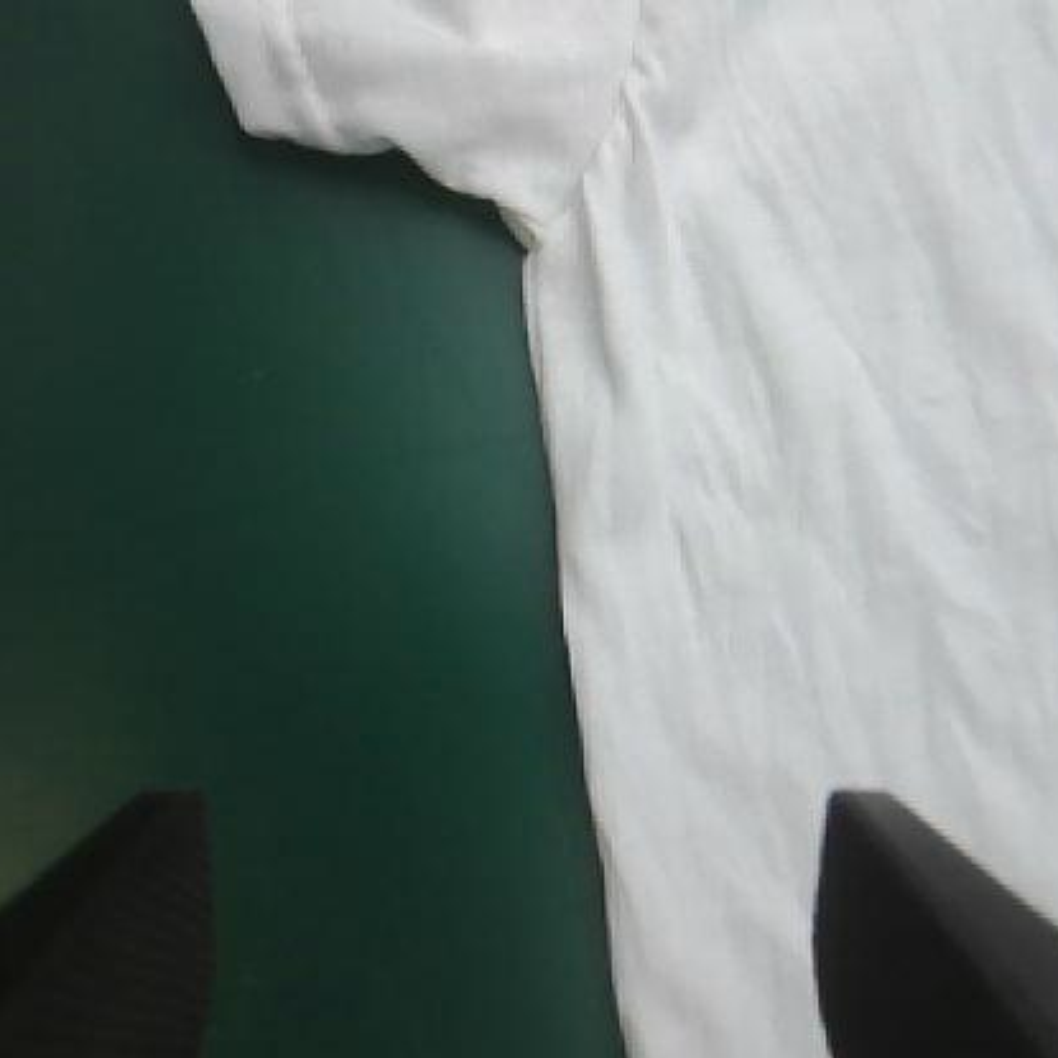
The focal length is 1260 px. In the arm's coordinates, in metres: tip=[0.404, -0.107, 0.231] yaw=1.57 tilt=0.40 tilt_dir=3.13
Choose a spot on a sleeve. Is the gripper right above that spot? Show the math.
Sleeve: at (421, 77)
Spot straight below the gripper: (516, 722)
Error right in the picture: about -0.016 m
Error up in the picture: about 0.136 m
Picture right, in the arm's axes = (cos(yaw), sin(yaw)) = (cos(1.57), sin(1.57)) = (0.001, 1.000)
Picture up, in the arm's axes = (-sin(yaw), cos(yaw)) = (-1.000, 0.001)
Move = error right * picture right + error up * picture up = -0.016 * (0.001, 1.000) + 0.136 * (-1.000, 0.001) = (-0.136, -0.016) m
Target = tip + move = (0.404, -0.107) + (-0.136, -0.016) = (0.268, -0.123) m
Distance to move = sqrt((-0.136)^2 + (-0.016)^2) = 0.137 m
Lined up (within 0.02 m)? 0.137 >= 0.02, so no
